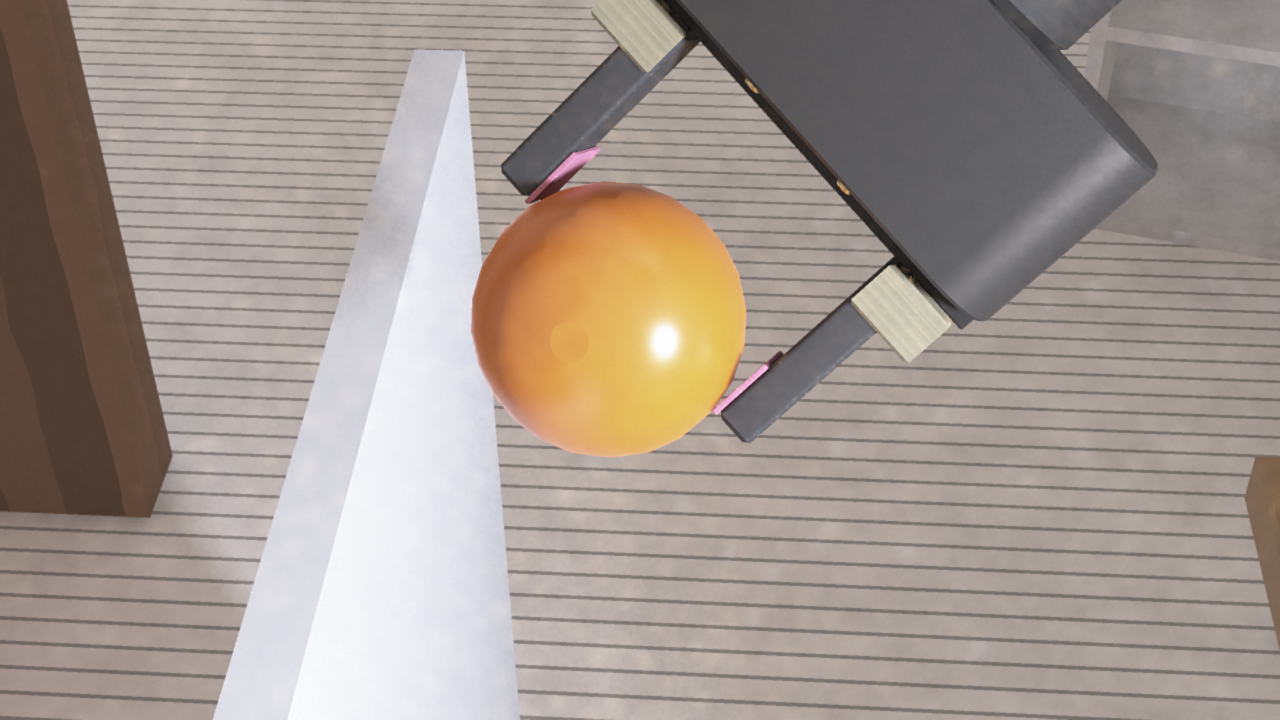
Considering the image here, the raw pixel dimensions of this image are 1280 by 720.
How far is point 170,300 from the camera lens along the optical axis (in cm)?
195.4

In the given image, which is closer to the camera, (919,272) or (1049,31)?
(1049,31)

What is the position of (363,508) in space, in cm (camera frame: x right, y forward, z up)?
(-8.7, 61.2, -4.7)

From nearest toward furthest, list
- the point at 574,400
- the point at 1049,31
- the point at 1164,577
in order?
the point at 1049,31
the point at 574,400
the point at 1164,577

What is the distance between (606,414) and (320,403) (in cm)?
15.6

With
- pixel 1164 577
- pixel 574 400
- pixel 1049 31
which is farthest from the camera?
pixel 1164 577

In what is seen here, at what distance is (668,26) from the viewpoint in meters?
0.49

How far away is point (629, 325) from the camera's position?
0.48 m

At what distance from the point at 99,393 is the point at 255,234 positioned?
44.5 cm

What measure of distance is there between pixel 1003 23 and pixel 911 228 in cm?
5.3

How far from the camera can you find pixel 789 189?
2.08m

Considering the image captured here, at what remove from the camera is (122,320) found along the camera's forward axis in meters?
1.62

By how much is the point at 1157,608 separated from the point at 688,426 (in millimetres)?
1207

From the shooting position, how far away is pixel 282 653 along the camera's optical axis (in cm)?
54.0

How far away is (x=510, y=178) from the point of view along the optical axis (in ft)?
1.68

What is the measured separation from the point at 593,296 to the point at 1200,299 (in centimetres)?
155.7

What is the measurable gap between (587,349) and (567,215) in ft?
0.12

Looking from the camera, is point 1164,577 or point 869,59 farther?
point 1164,577

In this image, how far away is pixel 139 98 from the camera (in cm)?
223.5

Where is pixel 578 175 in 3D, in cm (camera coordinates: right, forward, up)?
(-6.6, 210.8, 19.9)

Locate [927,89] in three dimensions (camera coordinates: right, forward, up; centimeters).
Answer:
(6.9, 46.5, 6.5)

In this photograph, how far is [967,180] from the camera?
467 millimetres
